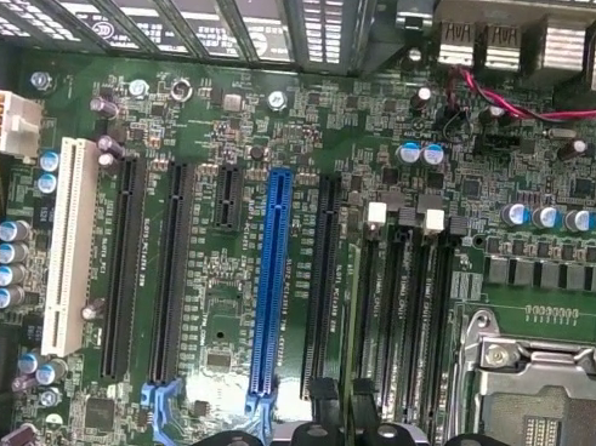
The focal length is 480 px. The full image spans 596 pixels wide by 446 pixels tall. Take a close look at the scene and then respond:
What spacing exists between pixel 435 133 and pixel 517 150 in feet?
0.114

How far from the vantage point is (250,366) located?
19.5 cm

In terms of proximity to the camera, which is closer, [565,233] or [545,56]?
[545,56]

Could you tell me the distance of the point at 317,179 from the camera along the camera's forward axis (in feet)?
0.647

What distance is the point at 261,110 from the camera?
0.653ft

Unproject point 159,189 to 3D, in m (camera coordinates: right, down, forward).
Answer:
(-0.057, -0.014, 0.201)

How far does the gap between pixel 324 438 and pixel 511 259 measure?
0.413ft

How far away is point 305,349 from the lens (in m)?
0.196

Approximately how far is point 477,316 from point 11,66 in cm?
22.0

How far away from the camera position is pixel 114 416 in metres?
0.202

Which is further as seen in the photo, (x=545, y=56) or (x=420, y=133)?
(x=420, y=133)

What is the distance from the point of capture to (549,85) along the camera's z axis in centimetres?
18.4

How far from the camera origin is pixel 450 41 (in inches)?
7.02

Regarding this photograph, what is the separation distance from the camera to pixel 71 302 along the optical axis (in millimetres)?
190

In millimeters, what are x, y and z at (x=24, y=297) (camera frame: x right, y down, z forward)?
(-114, 31, 204)

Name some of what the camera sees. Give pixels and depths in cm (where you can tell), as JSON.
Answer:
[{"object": "ram", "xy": [351, 421]}, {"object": "shiny square processor socket", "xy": [551, 390], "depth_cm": 18.8}]

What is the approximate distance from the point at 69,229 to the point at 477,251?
0.163 m
